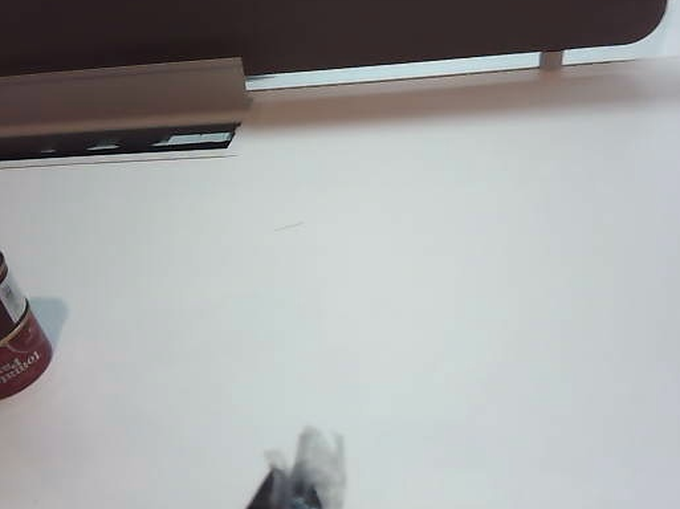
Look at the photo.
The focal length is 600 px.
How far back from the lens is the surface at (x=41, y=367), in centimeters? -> Its depth is about 36.8 cm.
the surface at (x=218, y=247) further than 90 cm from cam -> No.
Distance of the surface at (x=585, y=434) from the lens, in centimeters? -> That's 28.9 cm.
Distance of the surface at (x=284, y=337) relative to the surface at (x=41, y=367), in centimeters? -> It's about 14.7 cm.
